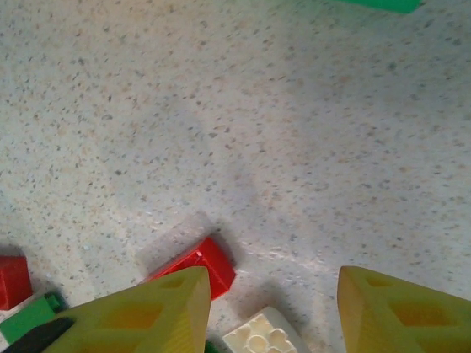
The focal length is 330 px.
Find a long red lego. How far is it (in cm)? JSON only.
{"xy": [15, 290], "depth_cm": 23.5}
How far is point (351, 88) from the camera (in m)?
0.186
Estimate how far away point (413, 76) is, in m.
0.180
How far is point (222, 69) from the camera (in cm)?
19.6
